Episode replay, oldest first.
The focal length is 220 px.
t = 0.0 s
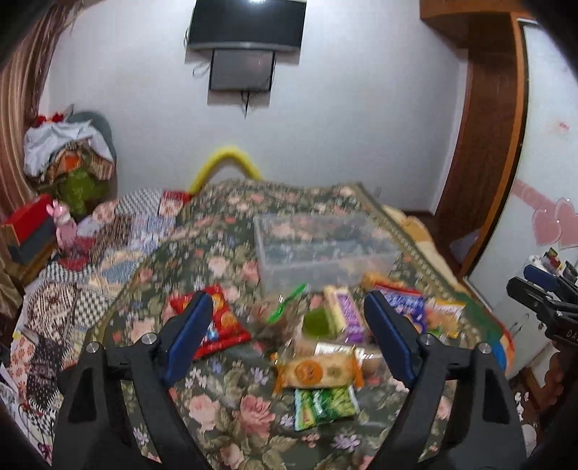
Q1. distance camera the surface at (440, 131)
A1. Somewhere near 160.9 centimetres.

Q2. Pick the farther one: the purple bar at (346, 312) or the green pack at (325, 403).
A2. The farther one is the purple bar.

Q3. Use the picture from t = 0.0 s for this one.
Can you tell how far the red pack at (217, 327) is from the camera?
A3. It's about 25.6 centimetres away.

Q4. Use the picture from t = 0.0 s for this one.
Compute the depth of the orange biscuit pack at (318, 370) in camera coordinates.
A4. 18.9 centimetres.

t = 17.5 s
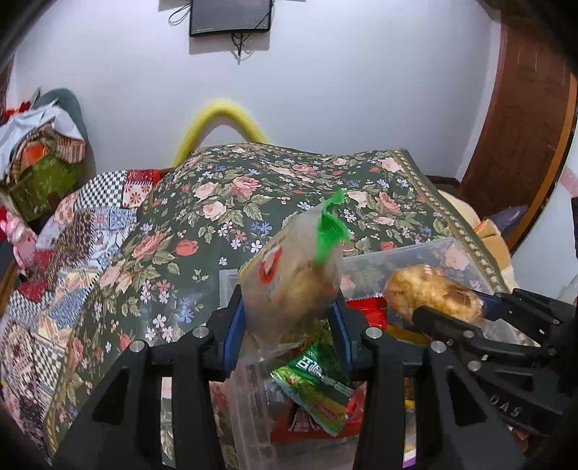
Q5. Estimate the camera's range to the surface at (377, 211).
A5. It's 35.6 centimetres away.

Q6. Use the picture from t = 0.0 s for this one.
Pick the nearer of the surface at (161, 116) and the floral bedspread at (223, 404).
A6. The floral bedspread at (223, 404), I think.

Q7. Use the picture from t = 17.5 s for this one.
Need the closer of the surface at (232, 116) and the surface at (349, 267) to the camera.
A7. the surface at (349, 267)

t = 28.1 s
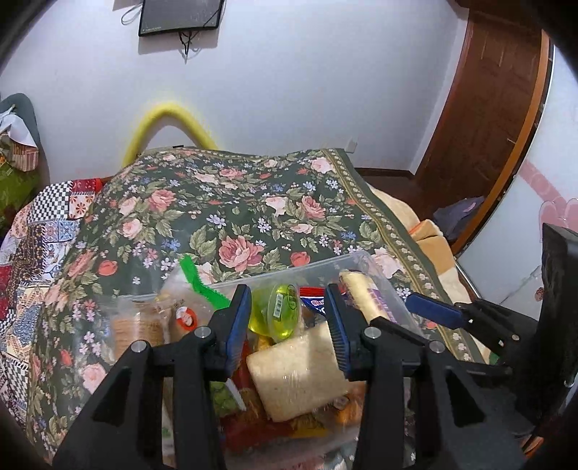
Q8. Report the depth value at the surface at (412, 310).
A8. I'd say 16.0 centimetres.

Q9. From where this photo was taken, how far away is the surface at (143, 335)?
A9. Approximately 8.9 centimetres.

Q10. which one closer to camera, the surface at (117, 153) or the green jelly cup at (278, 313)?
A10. The green jelly cup at (278, 313), I think.

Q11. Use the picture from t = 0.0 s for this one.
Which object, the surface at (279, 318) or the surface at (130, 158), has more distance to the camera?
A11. I think the surface at (130, 158).

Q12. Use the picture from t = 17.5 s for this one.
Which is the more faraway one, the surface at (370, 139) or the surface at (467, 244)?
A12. Probably the surface at (370, 139).

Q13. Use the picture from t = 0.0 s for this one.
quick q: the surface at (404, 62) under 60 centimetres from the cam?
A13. No

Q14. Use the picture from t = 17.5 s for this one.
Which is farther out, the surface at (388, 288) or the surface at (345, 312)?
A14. It's the surface at (388, 288).

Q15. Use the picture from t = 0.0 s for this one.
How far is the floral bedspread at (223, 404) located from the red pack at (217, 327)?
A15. About 10.3 centimetres apart.

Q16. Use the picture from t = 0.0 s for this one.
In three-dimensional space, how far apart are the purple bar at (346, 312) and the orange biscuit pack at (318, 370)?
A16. I'd say 10.8 centimetres.

